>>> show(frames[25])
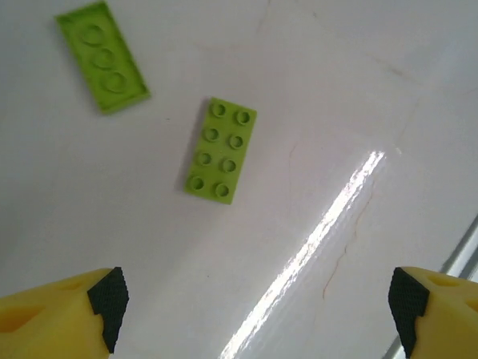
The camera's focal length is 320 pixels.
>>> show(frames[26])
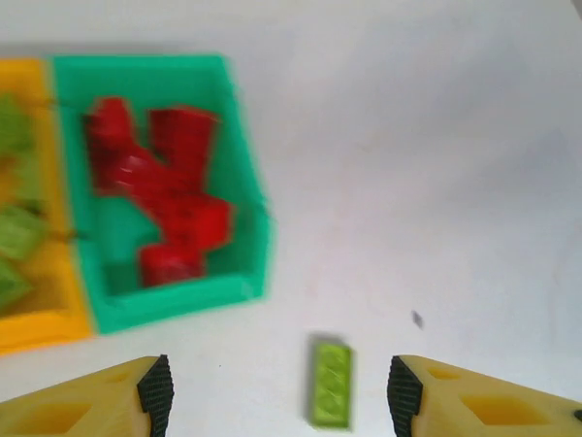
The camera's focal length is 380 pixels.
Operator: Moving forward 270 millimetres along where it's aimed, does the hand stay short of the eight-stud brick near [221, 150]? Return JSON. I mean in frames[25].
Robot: {"answer": false}
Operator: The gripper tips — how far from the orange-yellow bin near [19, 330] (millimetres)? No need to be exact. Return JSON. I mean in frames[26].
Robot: {"answer_mm": 210}
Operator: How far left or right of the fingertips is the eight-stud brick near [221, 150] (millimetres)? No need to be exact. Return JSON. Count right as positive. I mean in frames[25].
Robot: {"right_mm": -21}
